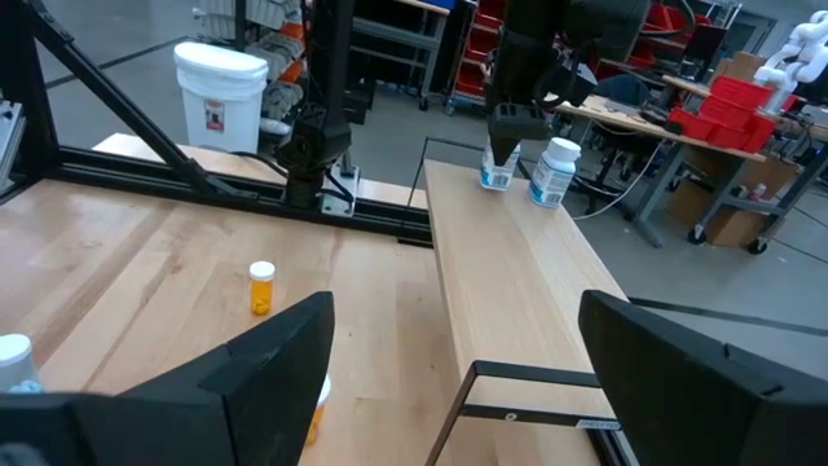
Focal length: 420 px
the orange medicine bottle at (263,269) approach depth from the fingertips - 31.5 centimeters
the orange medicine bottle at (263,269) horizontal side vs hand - Left
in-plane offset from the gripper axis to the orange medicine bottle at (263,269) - 17.7 centimeters left, then 13.9 centimeters down
